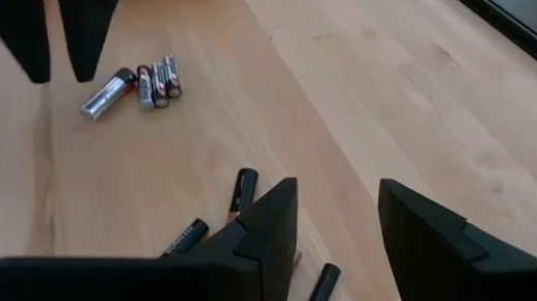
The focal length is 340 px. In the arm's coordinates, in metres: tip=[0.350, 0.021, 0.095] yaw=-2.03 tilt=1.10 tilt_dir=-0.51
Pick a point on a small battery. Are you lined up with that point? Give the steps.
Small battery: at (159, 92)
Going straight down, the gripper lands at: (309, 290)
Offset right in the picture ≈ -0.117 m
Offset up in the picture ≈ 0.134 m
Picture right, in the arm's axes = (cos(yaw), sin(yaw)) = (cos(-2.03), sin(-2.03)) = (-0.443, -0.896)
Picture up, in the arm's axes = (-sin(yaw), cos(yaw)) = (0.896, -0.443)
Move = offset right × picture right + offset up × picture up = -0.117 × (-0.443, -0.896) + 0.134 × (0.896, -0.443) = (0.172, 0.045) m
Target = tip + move = (0.350, 0.021) + (0.172, 0.045) = (0.522, 0.066) m
Length of the move = √(0.172² + 0.045²) = 0.178 m
Lined up (within 0.02 m)? 0.178 ≥ 0.02, so no
